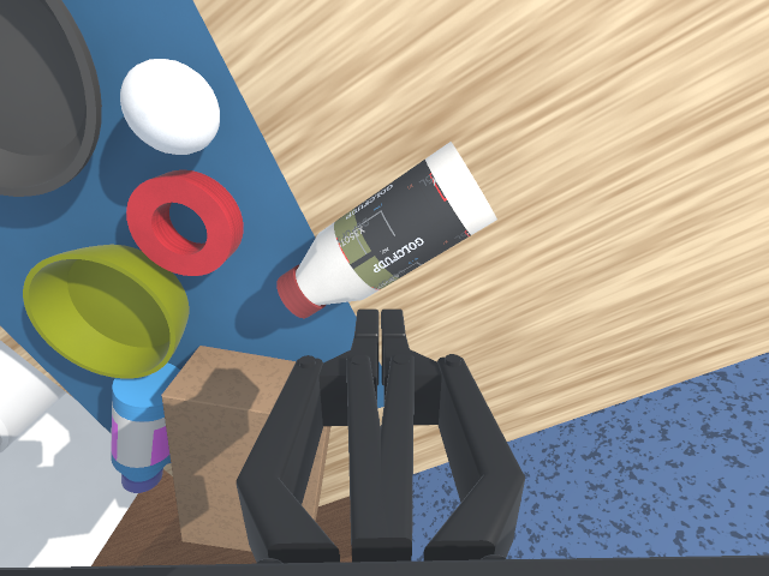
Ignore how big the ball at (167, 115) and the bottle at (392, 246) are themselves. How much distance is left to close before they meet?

0.071 m

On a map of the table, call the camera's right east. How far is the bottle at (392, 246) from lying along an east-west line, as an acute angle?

35°

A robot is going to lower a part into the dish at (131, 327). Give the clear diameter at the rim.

0.086 m

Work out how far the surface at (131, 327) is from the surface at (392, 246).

0.206 m

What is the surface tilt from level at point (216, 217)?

1°

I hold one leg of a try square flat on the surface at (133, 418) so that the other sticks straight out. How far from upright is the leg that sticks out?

6°

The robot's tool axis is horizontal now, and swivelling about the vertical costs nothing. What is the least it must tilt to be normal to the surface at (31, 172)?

42°

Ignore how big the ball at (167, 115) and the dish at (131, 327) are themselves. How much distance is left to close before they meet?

0.074 m

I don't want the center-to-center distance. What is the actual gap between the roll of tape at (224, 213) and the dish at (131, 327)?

0.007 m

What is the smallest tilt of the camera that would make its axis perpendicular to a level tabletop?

28°

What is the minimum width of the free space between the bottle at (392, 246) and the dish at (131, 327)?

0.072 m

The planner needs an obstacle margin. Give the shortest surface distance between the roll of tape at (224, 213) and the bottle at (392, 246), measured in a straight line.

0.032 m

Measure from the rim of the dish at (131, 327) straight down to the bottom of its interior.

0.024 m

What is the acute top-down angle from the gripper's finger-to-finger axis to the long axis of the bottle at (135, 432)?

70°

